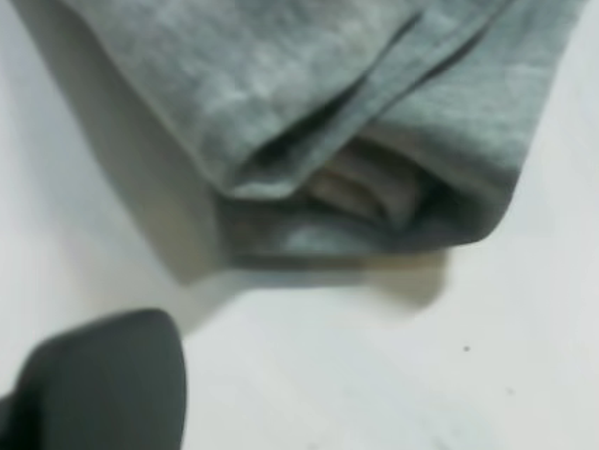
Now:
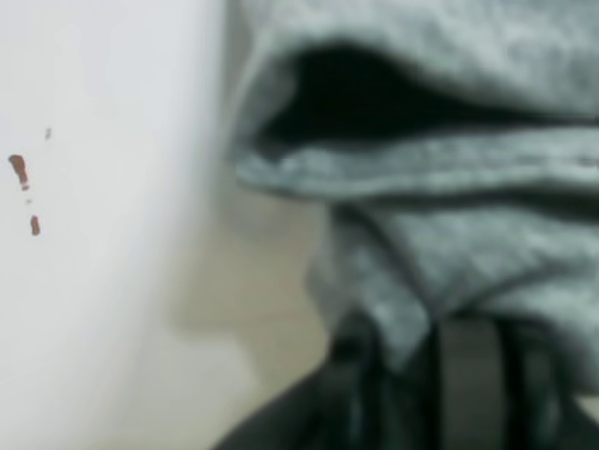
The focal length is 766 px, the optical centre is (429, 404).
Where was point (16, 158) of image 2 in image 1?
out of view
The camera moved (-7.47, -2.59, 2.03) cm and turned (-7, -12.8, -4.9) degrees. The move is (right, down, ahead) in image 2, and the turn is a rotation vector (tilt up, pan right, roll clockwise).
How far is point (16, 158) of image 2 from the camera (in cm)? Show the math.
In image 1: out of view, so can't triangulate
Depth by eye ≈ 18.9 cm
